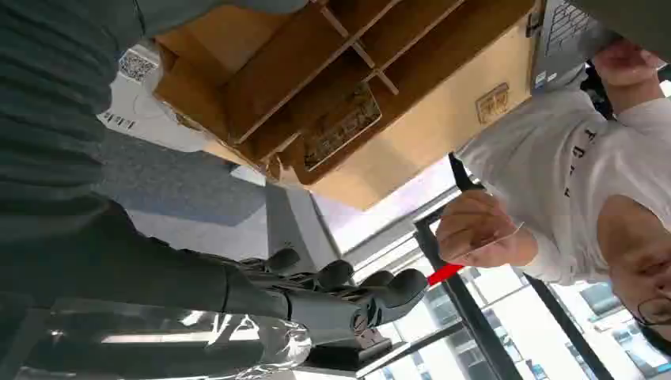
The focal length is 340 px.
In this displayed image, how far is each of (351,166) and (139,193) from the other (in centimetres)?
131.8

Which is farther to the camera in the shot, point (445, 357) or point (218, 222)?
point (445, 357)

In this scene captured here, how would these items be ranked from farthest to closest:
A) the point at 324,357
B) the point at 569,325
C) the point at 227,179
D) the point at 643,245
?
the point at 569,325
the point at 227,179
the point at 324,357
the point at 643,245

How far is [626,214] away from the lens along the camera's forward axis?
2.413ft

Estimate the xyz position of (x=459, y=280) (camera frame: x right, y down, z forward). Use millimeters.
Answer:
(1224, 874, 3389)

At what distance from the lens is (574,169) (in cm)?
80.4

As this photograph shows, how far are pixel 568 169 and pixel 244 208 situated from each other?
1.635 meters

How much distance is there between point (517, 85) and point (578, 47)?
0.098 meters

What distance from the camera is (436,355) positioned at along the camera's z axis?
350.6 centimetres

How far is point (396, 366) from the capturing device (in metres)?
3.675

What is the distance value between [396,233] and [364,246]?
0.370 meters

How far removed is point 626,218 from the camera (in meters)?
0.733

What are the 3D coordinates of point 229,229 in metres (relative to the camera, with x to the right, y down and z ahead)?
(-0.669, 0.235, 2.156)

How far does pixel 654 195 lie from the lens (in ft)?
2.367

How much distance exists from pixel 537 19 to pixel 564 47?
12.1 cm

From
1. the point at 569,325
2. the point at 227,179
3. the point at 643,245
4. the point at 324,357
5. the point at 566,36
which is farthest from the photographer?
the point at 569,325

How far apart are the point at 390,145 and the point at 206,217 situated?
159.9cm

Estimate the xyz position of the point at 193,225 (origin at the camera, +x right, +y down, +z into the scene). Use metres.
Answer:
(-0.803, 0.183, 1.923)

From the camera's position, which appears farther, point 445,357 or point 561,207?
point 445,357

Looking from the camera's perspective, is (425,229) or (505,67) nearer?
(505,67)

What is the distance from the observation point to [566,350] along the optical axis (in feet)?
9.523

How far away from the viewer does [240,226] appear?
2.170 meters

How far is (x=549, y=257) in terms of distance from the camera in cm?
80.3
